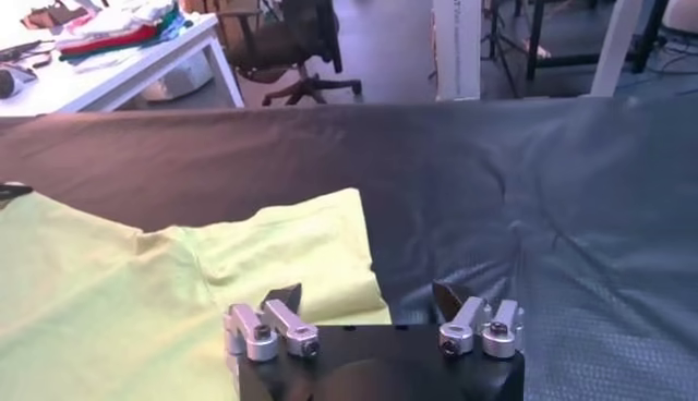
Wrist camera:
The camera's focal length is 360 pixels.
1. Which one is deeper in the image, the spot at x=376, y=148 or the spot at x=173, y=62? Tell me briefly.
That would be the spot at x=173, y=62.
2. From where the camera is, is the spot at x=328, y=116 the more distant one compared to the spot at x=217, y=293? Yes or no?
Yes
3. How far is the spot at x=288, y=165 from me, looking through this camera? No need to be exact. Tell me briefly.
Roughly 38 centimetres from the viewpoint.
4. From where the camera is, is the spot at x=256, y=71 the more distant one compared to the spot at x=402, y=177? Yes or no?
Yes
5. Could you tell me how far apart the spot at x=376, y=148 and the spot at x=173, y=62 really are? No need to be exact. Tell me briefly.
Estimated: 81 centimetres.
